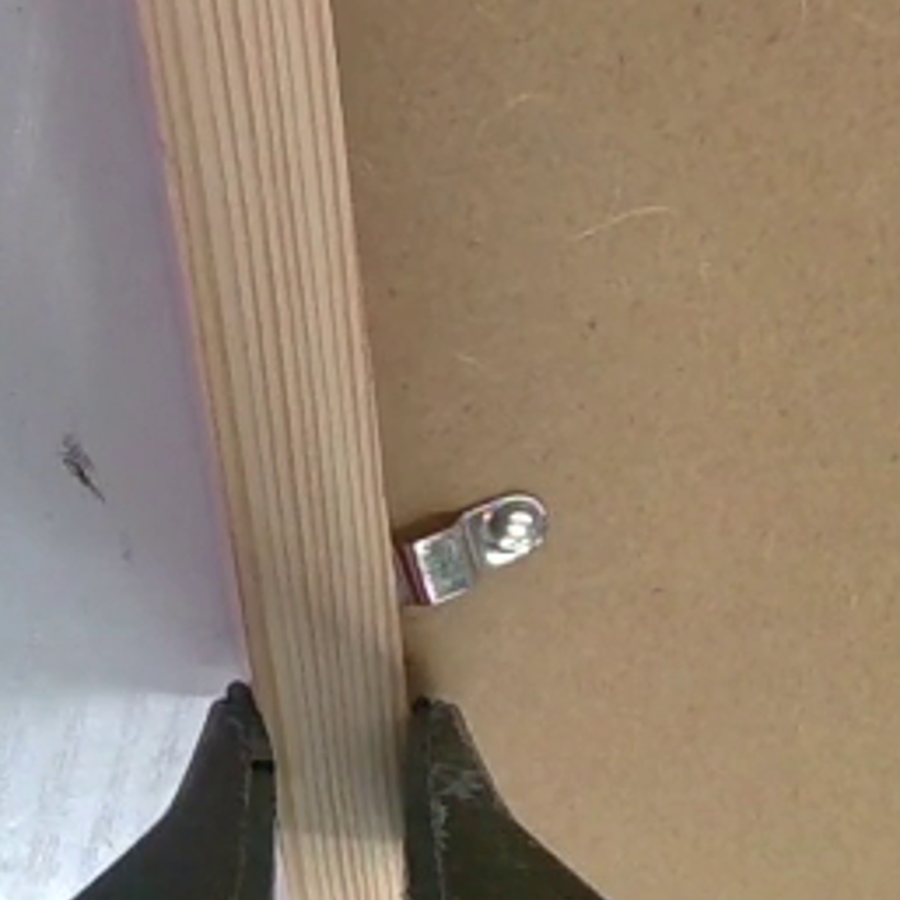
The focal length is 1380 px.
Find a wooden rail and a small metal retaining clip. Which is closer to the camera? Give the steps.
Wooden rail: pixel (257, 239), depth ≈ 12.8 cm
Small metal retaining clip: pixel (481, 551), depth ≈ 14.9 cm
Depths: 12.8 < 14.9
Closer to the camera: wooden rail
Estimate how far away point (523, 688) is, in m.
0.159
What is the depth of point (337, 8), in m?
0.120
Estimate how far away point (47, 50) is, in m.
0.119
